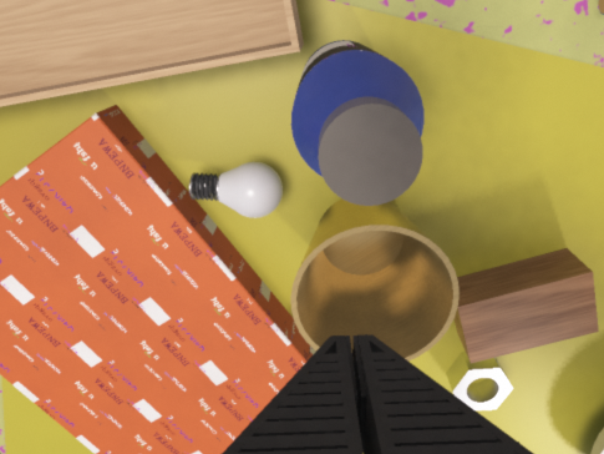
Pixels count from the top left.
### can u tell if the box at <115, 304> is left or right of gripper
From what I can see, left.

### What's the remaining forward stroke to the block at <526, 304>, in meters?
About 0.145 meters, forward only.

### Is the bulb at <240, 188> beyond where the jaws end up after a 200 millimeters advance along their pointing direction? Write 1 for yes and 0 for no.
0

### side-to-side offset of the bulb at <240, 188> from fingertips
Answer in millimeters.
Just about 49 millimeters to the left.

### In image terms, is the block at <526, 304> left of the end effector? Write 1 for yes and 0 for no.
0

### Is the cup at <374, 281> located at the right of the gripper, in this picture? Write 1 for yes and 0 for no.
1

